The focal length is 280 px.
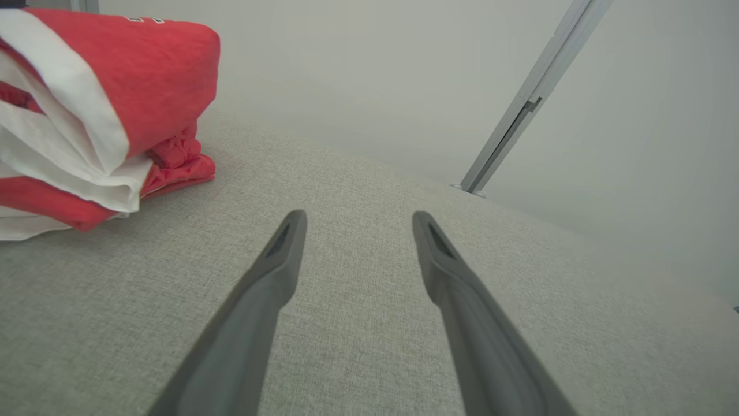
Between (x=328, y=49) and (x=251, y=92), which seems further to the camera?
(x=251, y=92)

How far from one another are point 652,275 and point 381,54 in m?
0.624

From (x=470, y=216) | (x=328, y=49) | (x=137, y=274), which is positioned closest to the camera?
(x=137, y=274)

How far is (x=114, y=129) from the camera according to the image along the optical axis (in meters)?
0.152

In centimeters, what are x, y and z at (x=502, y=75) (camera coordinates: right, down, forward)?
(29.0, -26.9, 60.7)

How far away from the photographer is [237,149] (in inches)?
12.92

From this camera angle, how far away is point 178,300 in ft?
0.574

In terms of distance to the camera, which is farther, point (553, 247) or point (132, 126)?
point (553, 247)

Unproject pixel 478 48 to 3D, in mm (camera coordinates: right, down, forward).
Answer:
(230, -315, 584)

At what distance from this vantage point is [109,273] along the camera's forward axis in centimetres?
17.4

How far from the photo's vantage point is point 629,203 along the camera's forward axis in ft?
2.392

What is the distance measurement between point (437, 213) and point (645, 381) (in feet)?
0.803

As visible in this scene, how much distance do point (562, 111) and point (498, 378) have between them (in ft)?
2.481

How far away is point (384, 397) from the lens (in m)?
0.168

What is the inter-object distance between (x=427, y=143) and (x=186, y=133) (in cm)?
56.8

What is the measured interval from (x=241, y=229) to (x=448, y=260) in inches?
7.86

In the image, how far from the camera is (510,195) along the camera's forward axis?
770mm

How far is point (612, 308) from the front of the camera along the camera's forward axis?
305 mm

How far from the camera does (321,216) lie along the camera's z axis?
27.4cm

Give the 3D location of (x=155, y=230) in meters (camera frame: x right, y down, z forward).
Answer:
(-0.160, 0.023, 0.208)

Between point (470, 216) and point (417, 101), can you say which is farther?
point (417, 101)

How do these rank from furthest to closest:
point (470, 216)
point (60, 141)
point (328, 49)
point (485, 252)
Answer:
point (328, 49), point (470, 216), point (485, 252), point (60, 141)

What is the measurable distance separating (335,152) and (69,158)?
0.290 meters
